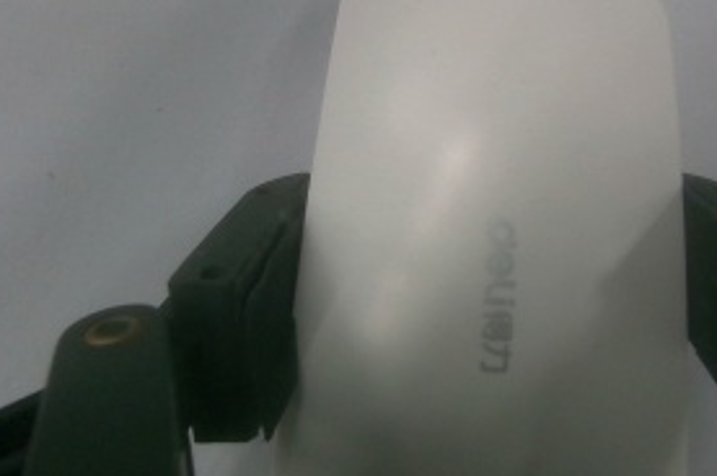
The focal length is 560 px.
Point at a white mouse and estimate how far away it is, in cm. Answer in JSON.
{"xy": [490, 293], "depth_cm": 8.3}
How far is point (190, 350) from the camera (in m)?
0.068
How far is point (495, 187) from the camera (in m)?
0.086
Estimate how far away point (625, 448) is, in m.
0.080
